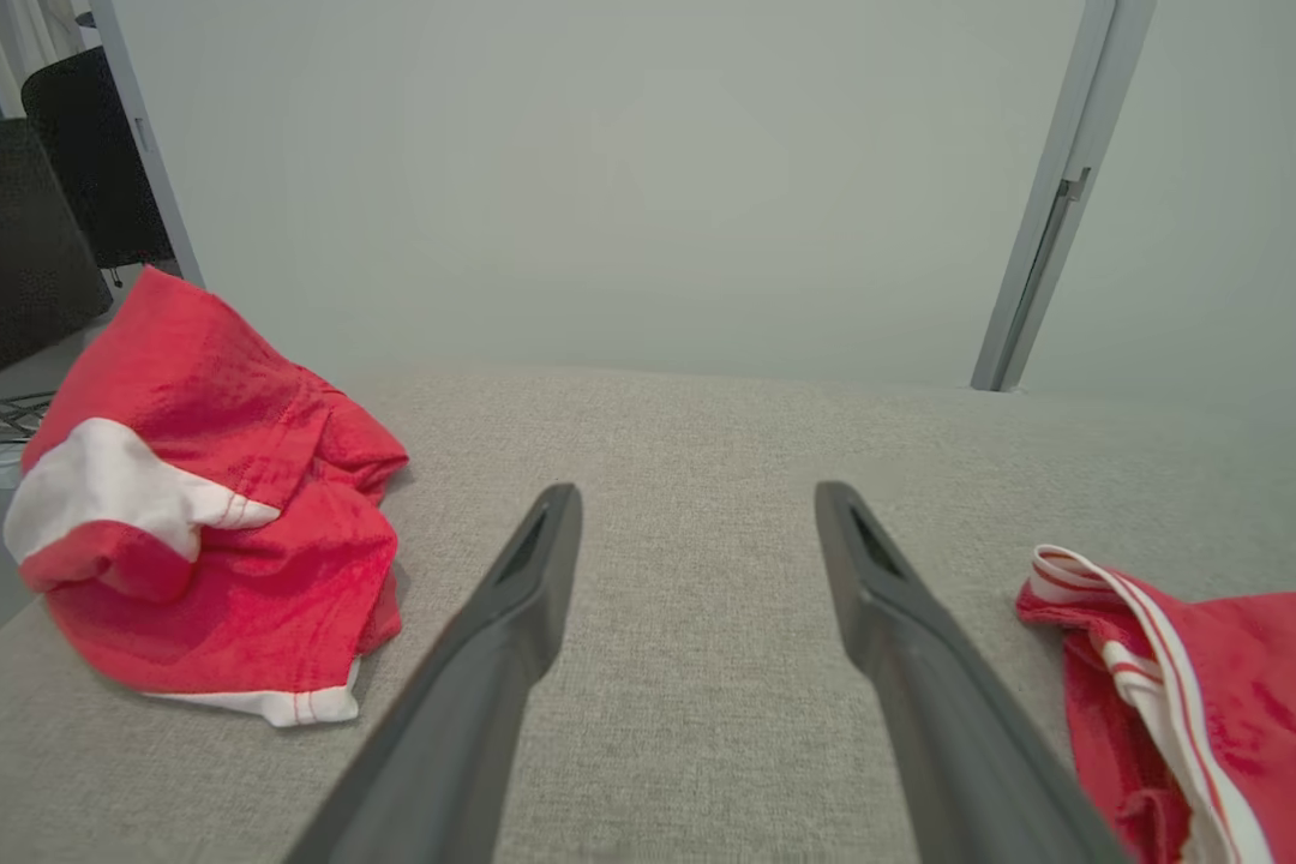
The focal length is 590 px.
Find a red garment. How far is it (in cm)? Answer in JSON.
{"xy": [202, 538], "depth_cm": 20.8}
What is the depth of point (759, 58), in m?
0.57
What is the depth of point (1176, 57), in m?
0.56
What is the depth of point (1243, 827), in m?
0.14
